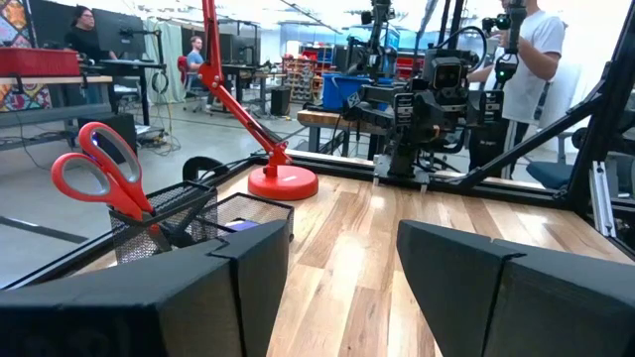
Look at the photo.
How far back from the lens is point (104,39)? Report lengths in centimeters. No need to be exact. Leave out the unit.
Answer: 321
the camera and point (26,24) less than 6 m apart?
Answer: yep
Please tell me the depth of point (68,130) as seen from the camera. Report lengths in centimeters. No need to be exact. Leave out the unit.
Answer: 348
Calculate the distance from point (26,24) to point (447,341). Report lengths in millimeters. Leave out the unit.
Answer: 4360
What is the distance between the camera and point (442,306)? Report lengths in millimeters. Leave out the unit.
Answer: 83
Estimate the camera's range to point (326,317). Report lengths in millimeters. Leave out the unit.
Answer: 343
